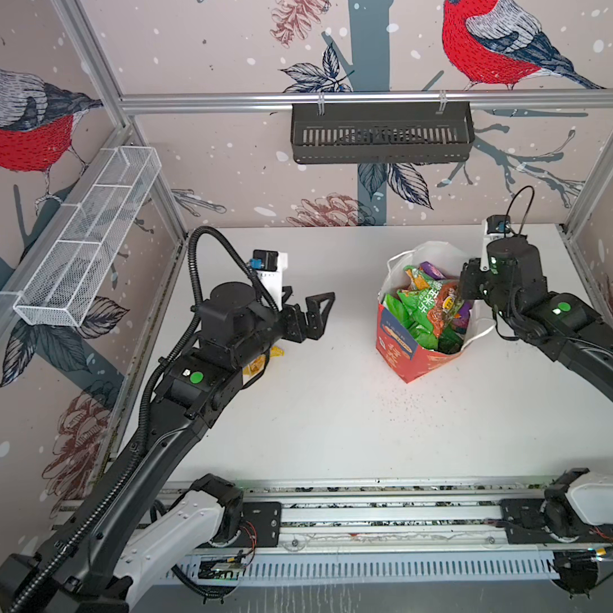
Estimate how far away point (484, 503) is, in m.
0.77
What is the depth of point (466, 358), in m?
0.96
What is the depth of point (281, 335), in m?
0.62
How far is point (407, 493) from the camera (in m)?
0.81
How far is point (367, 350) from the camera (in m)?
0.97
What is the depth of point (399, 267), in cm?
78.7
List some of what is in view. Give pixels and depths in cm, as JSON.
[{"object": "aluminium mounting rail", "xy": [442, 518], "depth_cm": 75.8}]
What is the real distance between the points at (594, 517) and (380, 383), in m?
0.45
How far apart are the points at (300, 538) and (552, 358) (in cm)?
55.0
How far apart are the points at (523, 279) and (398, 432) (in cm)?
46.9
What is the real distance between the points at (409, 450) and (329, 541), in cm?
22.0
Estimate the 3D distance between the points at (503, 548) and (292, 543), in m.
0.37
